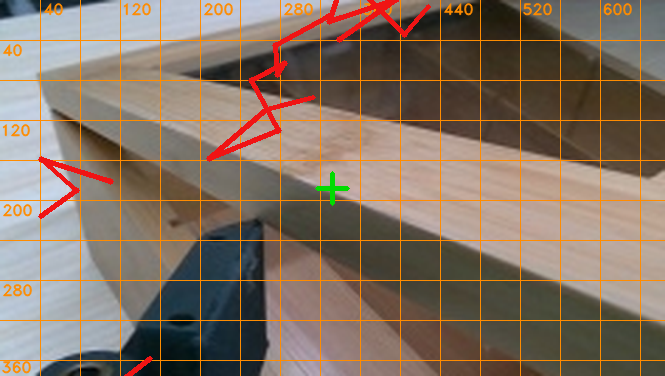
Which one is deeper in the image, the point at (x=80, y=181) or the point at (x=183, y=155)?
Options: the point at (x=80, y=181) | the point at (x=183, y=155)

the point at (x=80, y=181)

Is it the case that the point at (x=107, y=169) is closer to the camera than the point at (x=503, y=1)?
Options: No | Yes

Yes

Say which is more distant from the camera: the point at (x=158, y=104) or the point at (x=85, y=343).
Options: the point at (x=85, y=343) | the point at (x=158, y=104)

the point at (x=85, y=343)

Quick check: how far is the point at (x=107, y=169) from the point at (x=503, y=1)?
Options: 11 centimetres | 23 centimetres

23 centimetres

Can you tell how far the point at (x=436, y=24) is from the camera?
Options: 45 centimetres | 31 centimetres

31 centimetres

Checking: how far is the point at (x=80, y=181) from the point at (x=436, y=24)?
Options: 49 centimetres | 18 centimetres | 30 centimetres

18 centimetres

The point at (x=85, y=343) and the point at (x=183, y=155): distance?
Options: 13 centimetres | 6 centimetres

13 centimetres

